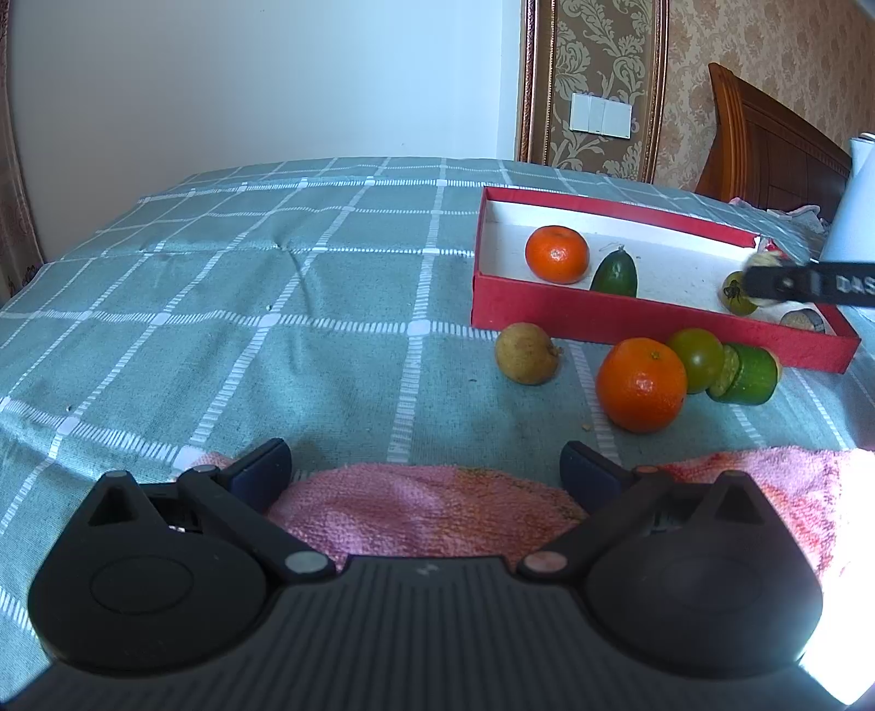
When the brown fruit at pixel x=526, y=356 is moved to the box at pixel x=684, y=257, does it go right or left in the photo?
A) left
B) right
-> B) right
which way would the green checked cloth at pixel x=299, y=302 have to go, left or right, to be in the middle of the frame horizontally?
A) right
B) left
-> A) right
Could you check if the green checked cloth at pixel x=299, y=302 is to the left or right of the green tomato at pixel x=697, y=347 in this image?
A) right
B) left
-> B) left
